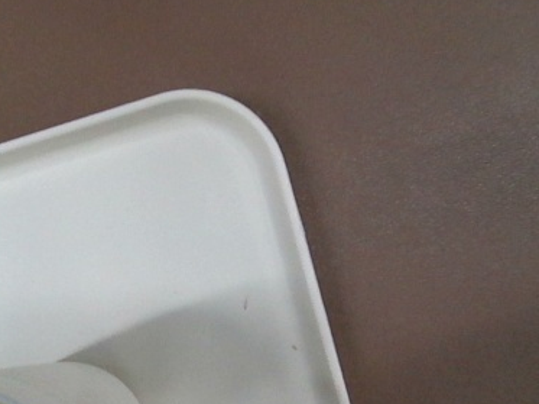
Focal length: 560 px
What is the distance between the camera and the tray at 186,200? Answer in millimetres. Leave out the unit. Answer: 196
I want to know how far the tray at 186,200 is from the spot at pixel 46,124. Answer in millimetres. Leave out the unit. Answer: 59
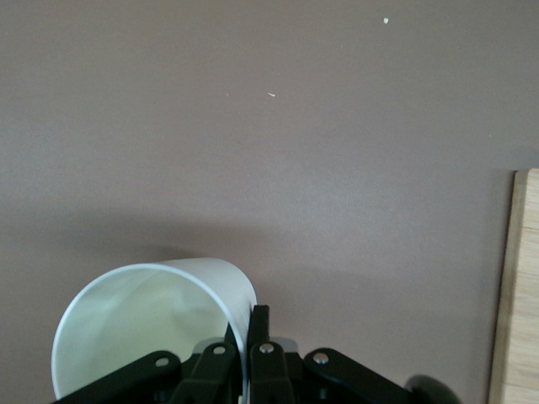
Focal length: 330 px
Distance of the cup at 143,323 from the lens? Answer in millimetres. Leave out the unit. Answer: 194
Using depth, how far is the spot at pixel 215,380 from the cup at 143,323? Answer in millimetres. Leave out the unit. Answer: 117
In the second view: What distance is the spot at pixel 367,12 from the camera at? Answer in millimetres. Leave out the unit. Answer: 296
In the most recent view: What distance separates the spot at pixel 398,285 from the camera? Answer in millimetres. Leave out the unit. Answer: 282
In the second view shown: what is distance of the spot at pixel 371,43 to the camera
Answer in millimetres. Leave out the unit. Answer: 294
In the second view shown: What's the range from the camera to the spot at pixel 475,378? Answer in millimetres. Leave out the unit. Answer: 278
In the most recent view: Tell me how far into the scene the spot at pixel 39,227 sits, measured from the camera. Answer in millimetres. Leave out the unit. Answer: 276
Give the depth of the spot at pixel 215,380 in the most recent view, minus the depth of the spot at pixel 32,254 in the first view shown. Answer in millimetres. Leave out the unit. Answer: -99
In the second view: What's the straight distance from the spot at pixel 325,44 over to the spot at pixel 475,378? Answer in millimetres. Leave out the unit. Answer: 322
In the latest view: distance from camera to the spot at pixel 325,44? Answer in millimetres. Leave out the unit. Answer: 293
